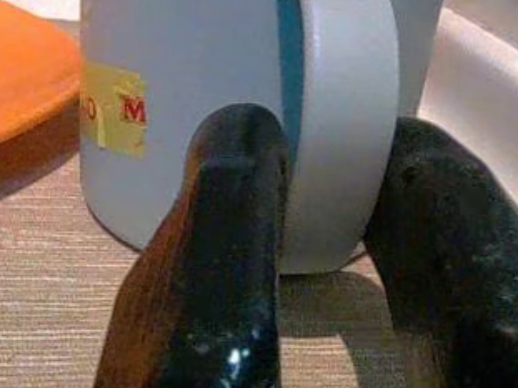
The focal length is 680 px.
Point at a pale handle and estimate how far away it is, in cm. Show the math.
Pixel: (345, 4)
Edge pixels: (302, 104), (397, 102)
Size in the image = √((397 - 302)² + (104 - 102)²) = 95 px
Real size ≈ 1.2 cm
Depth = focal length × real size / size in the image = 680 × 1.2 / 95 = 8.6 cm
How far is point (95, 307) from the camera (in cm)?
12.1
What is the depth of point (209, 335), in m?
0.060
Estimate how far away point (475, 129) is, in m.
0.193
